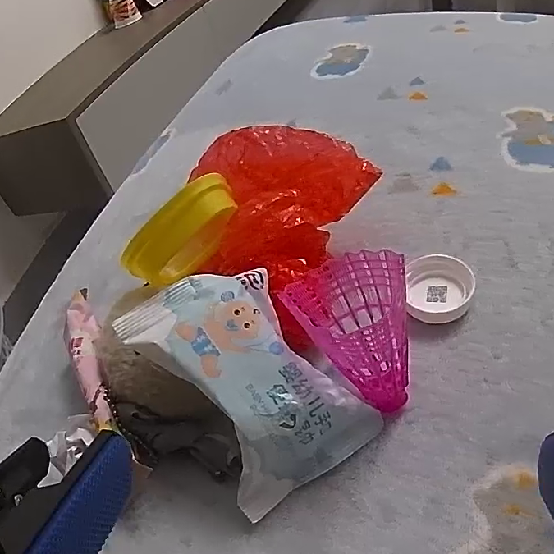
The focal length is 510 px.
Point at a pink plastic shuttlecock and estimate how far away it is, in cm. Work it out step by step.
Position in the image: (362, 327)
Edges: (326, 360), (406, 295)
Size in pixels = √((406 - 326)² + (360 - 295)²) = 103 px
Physical size ≈ 4.3 cm
Distance from the camera = focal length × physical size / size in pixels = 510 × 4.3 / 103 = 21.3 cm
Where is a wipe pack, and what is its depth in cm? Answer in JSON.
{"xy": [250, 396], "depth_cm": 19.5}
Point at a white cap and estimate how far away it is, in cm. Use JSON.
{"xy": [440, 289], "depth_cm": 27.3}
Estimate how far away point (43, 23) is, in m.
0.90
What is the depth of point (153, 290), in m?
0.25
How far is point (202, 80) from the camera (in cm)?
109.1
